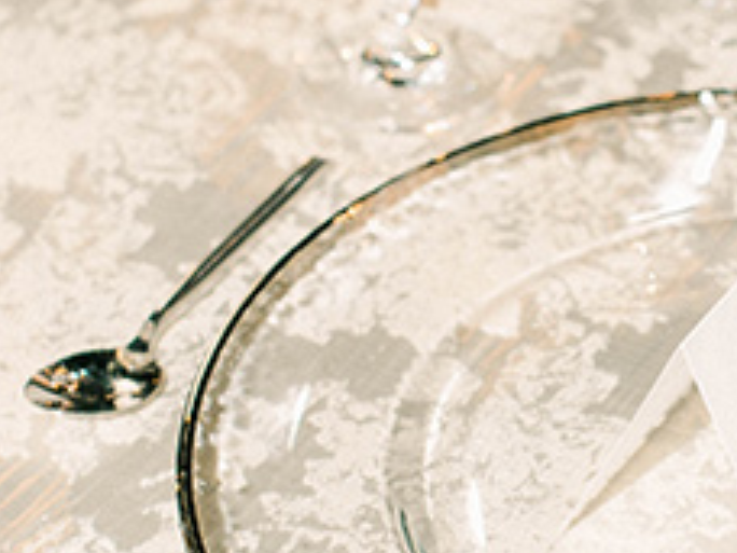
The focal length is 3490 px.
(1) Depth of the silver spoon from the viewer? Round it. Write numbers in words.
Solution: ninety-one centimetres
